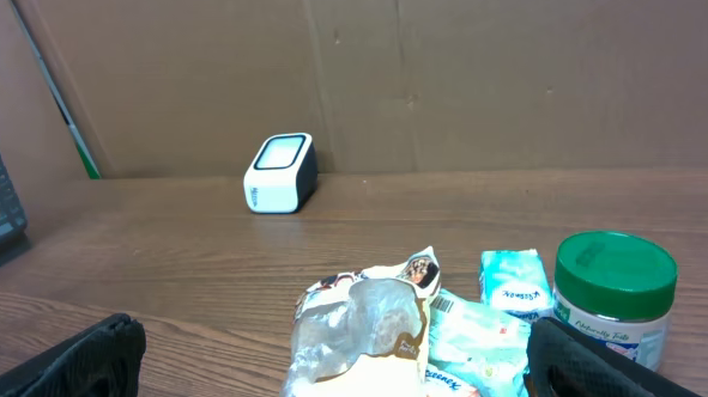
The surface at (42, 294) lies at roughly 49 centimeters from the camera.
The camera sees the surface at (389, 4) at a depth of 55 centimeters.
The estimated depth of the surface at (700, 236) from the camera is 39 centimeters.
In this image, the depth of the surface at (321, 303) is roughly 33 centimeters.
